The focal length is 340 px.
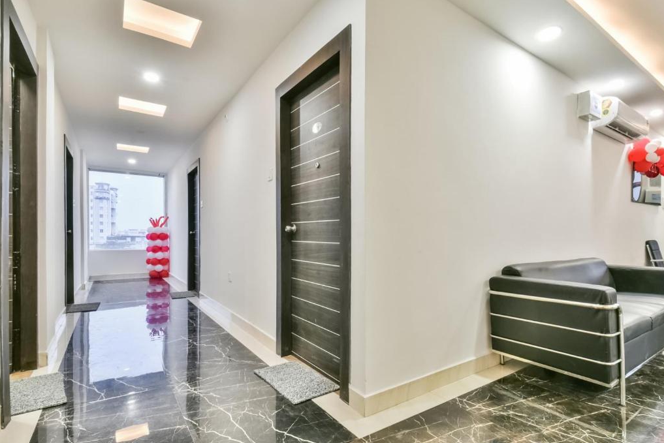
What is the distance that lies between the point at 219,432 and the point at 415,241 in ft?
4.97

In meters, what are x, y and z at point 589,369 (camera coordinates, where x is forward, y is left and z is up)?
(2.01, -1.53, -0.88)

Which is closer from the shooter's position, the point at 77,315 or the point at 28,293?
the point at 28,293

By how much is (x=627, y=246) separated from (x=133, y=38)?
19.6ft

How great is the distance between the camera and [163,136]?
5788 millimetres

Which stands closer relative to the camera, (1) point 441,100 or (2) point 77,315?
(1) point 441,100

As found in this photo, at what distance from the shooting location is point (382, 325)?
1966 millimetres

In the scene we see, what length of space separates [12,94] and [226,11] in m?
1.73

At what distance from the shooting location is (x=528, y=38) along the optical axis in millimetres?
2743

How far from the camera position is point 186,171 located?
6.57 m

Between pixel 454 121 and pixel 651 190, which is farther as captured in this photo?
pixel 651 190

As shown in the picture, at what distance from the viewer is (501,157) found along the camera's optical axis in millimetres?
2698

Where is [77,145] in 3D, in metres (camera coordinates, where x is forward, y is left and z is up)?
(5.91, 4.45, 1.32)

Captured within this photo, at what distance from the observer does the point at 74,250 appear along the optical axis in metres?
5.38

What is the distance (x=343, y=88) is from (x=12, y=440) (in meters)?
2.53

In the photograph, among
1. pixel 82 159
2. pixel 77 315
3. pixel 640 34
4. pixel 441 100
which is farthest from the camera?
pixel 82 159

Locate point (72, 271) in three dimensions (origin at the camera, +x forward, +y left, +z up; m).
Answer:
(4.95, 3.80, -0.74)

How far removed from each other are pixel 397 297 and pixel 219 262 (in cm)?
319

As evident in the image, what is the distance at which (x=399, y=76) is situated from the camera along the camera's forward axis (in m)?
2.06

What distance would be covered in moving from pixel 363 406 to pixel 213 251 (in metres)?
3.54

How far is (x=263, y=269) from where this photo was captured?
324cm

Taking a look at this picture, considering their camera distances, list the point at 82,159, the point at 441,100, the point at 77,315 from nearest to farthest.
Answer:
the point at 441,100
the point at 77,315
the point at 82,159

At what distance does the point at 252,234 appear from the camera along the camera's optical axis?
3489 millimetres
